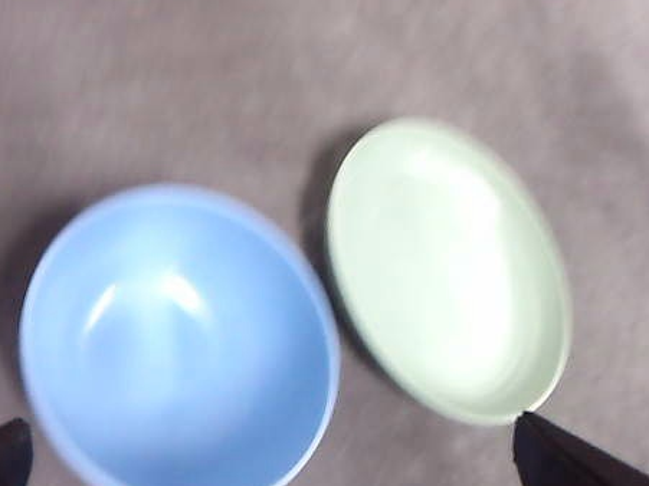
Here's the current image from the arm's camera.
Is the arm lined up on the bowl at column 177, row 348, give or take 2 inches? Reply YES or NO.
NO

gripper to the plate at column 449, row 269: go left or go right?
right

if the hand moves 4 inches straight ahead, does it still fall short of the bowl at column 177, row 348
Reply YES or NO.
YES

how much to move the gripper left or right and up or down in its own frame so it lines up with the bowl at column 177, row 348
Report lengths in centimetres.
left by 4.8 centimetres; down by 7.1 centimetres

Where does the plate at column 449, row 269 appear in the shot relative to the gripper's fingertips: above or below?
above

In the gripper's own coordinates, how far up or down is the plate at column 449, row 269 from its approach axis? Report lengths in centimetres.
down by 7.5 centimetres

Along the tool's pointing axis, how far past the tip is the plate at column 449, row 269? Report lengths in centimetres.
about 30.0 centimetres

